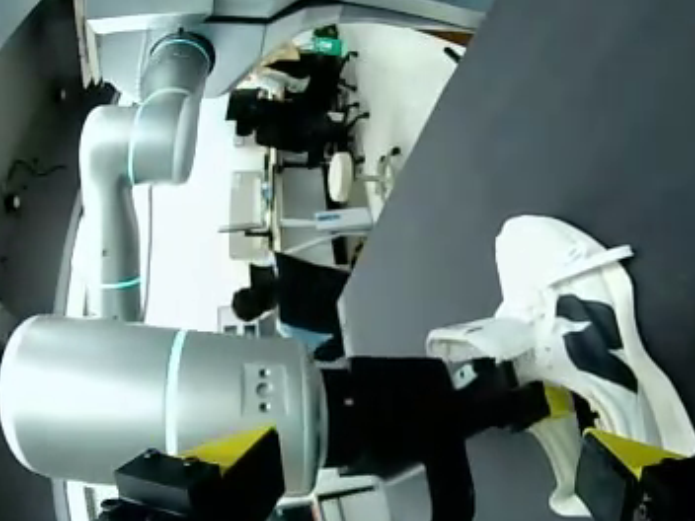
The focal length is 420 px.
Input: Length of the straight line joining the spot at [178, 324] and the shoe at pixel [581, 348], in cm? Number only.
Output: 338.1
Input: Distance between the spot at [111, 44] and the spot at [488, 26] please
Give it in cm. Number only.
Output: 68.2
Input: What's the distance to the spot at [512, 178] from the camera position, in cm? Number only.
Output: 45.5
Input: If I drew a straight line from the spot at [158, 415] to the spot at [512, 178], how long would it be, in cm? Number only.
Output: 43.1
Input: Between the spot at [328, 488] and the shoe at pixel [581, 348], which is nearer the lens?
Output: shoe at pixel [581, 348]
